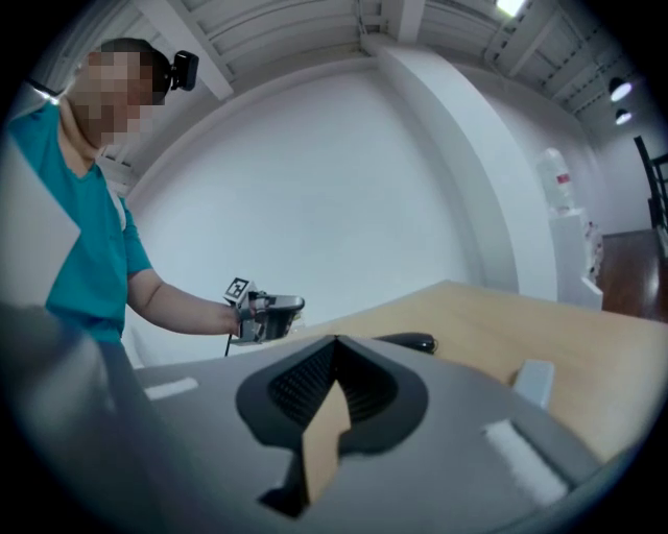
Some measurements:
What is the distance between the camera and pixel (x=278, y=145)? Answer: 85.1 cm.
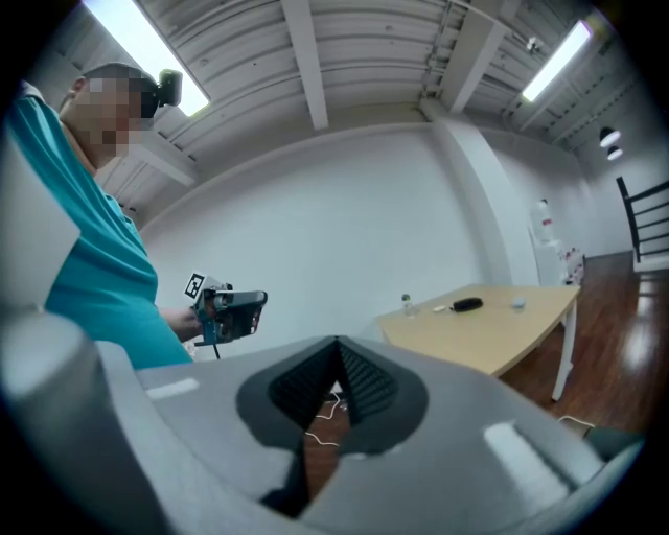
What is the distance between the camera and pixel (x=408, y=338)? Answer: 69.7 cm.
